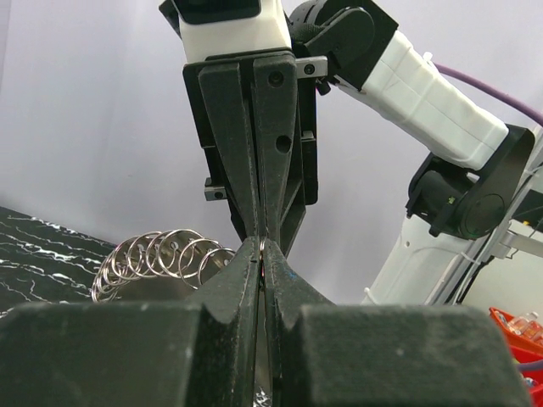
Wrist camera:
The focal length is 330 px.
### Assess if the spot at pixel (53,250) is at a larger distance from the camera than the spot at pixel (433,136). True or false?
true

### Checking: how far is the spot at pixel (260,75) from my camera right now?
16.5 centimeters

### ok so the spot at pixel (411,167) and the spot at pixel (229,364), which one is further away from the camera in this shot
the spot at pixel (411,167)

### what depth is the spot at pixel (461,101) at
31.9 centimeters

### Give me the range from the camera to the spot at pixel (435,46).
59.5 centimeters

